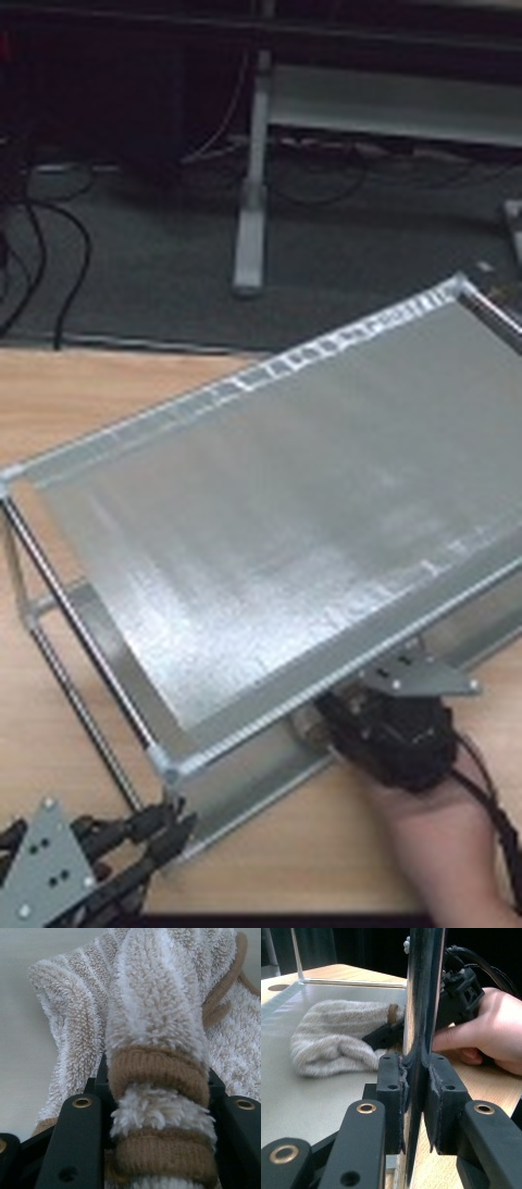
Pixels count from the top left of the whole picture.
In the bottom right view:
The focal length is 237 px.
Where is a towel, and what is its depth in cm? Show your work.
Pixel: (332, 1039)
Opposite edges: (347, 1000), (347, 1071)
Size in pixels = 1071 - 1000 = 71 px
Physical size ~ 8.1 cm
Depth = focal length * physical size / size in pixels = 237 * 8.1 / 71 = 27.0 cm
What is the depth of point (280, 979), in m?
0.58
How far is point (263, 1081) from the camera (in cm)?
25.9
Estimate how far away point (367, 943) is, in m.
1.46
